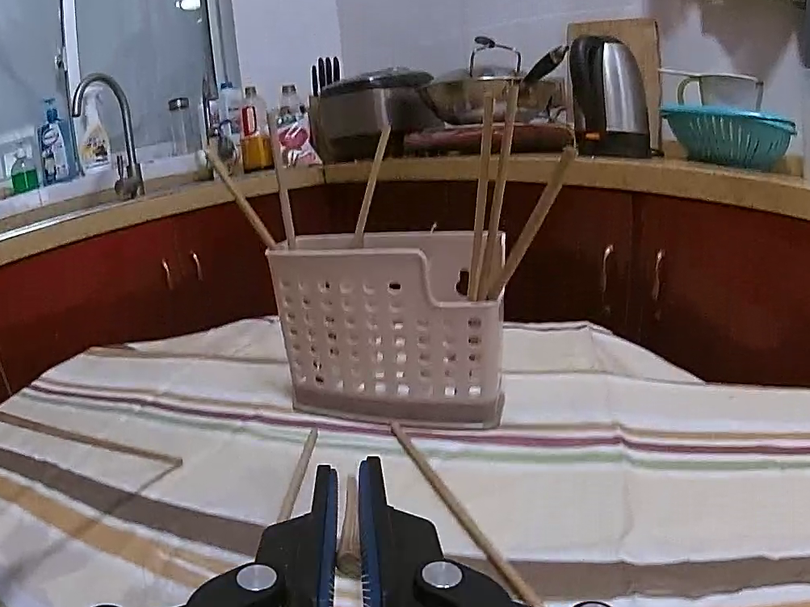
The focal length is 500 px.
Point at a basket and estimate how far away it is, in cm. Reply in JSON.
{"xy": [384, 340], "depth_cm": 37.6}
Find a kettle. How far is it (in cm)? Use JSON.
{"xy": [613, 121], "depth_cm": 68.2}
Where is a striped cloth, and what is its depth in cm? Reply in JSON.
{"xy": [729, 537], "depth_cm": 22.2}
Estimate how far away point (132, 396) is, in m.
0.510
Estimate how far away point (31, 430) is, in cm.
46.0
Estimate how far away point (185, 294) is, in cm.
95.6
